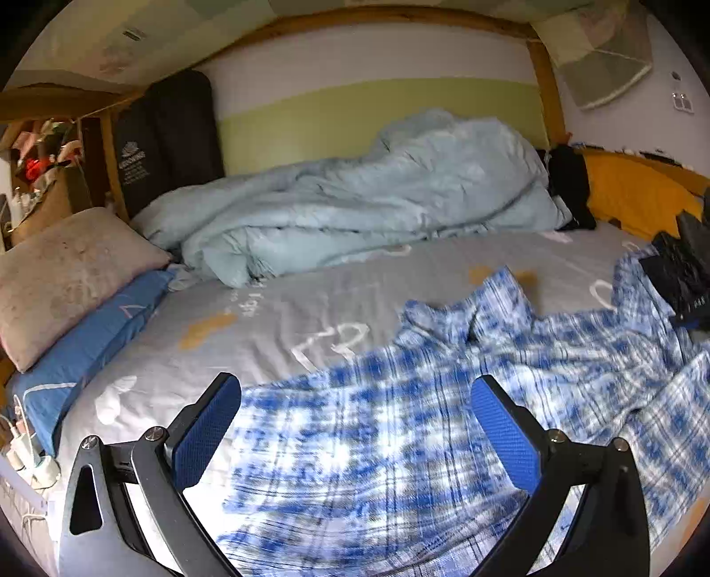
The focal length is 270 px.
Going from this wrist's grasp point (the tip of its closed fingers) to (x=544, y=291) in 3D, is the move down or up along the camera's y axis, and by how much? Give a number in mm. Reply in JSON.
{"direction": "up", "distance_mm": 43}

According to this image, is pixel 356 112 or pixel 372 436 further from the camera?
pixel 356 112

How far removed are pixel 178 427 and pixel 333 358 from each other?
309mm

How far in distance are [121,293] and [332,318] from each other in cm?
60.2

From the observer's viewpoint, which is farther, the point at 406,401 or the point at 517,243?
the point at 517,243

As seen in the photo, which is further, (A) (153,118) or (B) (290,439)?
(A) (153,118)

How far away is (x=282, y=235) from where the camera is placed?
2.004 feet

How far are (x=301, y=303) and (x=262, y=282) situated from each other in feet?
0.56

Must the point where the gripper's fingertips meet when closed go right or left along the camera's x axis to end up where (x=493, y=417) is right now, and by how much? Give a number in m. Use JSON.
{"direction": "right", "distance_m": 0.053}

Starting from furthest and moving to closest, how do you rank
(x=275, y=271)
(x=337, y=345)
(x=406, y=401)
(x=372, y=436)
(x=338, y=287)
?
(x=275, y=271), (x=338, y=287), (x=337, y=345), (x=406, y=401), (x=372, y=436)

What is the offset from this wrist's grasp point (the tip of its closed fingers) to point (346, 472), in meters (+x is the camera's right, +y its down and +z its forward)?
(-0.006, 0.120, 0.075)

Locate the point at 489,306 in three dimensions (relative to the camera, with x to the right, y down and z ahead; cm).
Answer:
(18.1, 1.3, 33.0)

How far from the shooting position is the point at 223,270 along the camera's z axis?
2.045ft

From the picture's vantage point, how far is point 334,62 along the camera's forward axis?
2.375 ft

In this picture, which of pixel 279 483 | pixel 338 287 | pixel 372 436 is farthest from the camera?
pixel 338 287

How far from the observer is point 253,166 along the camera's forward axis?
0.88 metres

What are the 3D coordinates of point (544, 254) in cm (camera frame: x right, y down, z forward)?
(42.1, -9.3, 48.8)

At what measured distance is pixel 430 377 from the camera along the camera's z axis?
0.28 meters

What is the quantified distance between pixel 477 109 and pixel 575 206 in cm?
54.7

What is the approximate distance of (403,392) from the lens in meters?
0.28

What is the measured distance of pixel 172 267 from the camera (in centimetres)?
74.0

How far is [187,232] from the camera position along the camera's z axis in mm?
678

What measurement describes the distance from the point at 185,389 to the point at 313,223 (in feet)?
1.46

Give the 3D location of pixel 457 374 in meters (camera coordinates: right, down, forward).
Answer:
(0.115, 0.086, 0.278)

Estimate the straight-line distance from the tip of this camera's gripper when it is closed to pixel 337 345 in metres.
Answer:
0.27

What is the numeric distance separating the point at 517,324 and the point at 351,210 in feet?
1.45

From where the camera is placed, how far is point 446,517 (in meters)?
0.15
